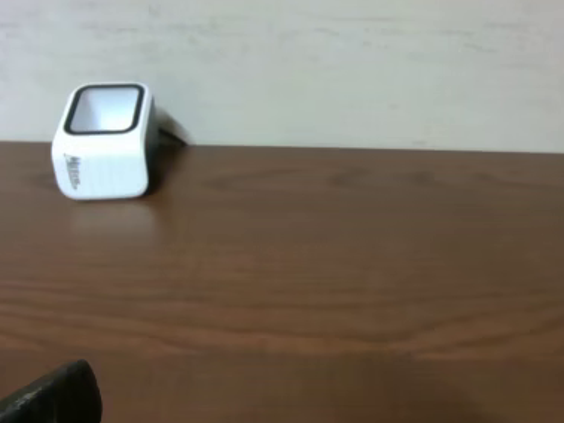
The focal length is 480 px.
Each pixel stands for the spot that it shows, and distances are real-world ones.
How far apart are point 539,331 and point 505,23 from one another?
1.195 ft

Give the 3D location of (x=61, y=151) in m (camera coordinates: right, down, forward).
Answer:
(-0.207, -0.057, 0.484)

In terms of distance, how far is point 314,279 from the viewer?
15.23 inches

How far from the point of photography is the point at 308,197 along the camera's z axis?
504mm

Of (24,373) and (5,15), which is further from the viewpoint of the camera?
(5,15)

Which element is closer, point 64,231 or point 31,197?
point 64,231

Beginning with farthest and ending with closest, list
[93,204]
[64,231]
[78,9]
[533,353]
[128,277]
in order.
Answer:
[78,9] > [93,204] > [64,231] > [128,277] > [533,353]

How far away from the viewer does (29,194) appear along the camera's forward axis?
53.0cm

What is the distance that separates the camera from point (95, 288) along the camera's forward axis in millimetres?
391

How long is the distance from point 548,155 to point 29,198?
603mm

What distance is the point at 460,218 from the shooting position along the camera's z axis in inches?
18.05

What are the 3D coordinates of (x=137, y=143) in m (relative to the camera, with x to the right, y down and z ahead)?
(-0.138, -0.065, 0.487)

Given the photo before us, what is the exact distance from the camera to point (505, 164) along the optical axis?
0.561m

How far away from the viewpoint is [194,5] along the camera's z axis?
54.9 cm

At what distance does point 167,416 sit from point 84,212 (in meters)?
0.272

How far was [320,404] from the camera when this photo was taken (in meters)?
0.283

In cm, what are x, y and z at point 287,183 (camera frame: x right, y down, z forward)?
(0.8, -3.0, 53.3)

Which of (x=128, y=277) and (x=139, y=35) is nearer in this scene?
(x=128, y=277)

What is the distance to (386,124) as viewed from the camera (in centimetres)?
59.4

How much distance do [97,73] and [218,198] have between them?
9.18 inches

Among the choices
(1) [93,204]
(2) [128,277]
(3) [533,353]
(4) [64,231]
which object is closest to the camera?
(3) [533,353]

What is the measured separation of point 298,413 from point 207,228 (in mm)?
220

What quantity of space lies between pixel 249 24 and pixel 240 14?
14 mm
